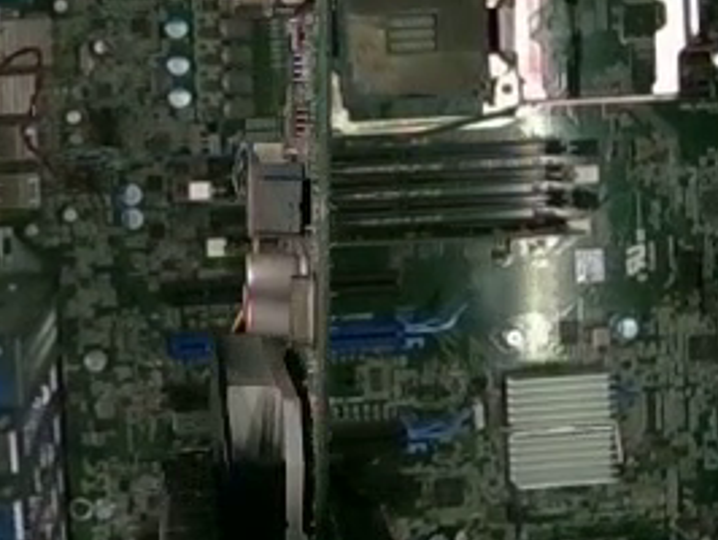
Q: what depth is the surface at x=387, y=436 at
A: 431 mm
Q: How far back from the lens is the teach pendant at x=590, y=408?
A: teach pendant not found
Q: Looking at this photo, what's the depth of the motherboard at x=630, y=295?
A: 442 mm
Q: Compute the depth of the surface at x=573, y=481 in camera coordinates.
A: 442 mm
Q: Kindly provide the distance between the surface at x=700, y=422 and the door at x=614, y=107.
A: not in this picture
